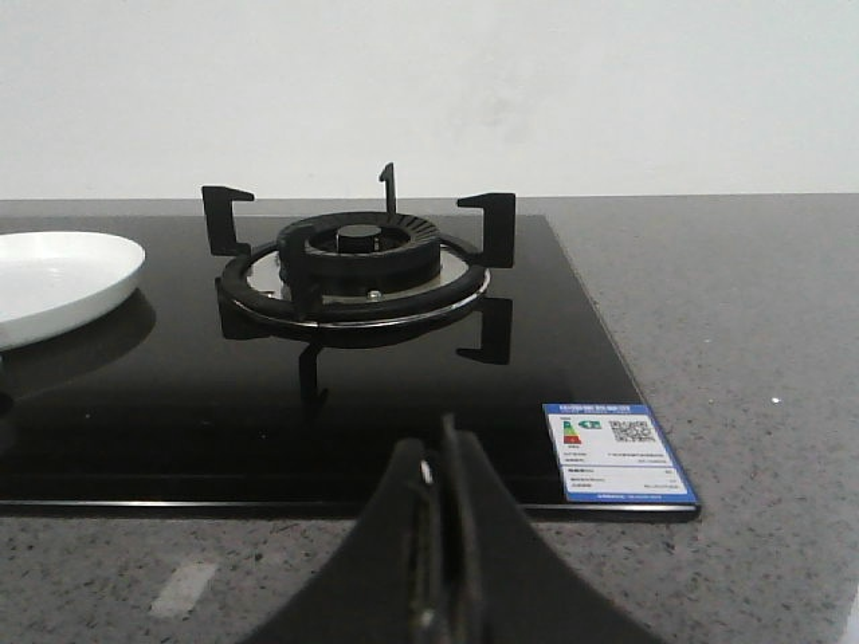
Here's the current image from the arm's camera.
Input: From the wrist camera, does the blue sticker located at x=620, y=455 show up left or right of the gripper?
[1] left
[2] right
Output: [2]
Input: How far ahead of the fingertips, in the direction they point, is the blue sticker located at x=620, y=455?
[1] 605 millimetres
[2] 278 millimetres
[3] 128 millimetres
Output: [3]
